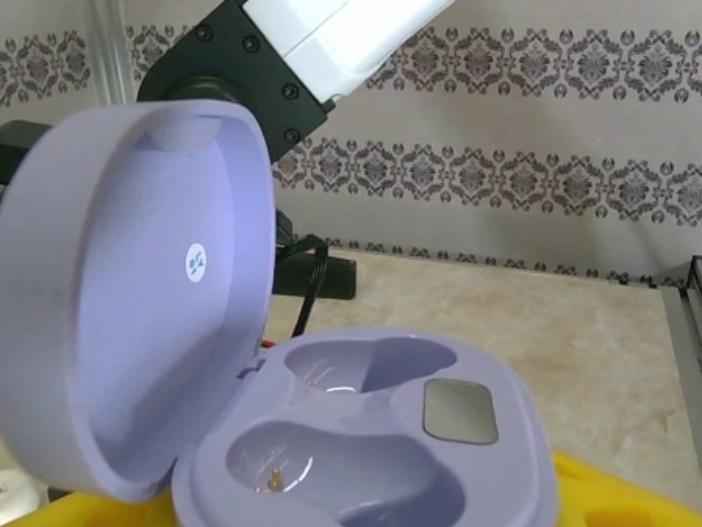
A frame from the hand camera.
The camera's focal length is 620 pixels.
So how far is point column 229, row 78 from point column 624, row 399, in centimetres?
around 38.1 cm
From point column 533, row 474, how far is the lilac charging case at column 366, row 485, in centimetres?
around 1.8 cm
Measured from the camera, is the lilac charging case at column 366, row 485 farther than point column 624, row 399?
no
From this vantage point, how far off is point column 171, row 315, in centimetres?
around 8.4 cm
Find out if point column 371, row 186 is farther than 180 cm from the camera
no
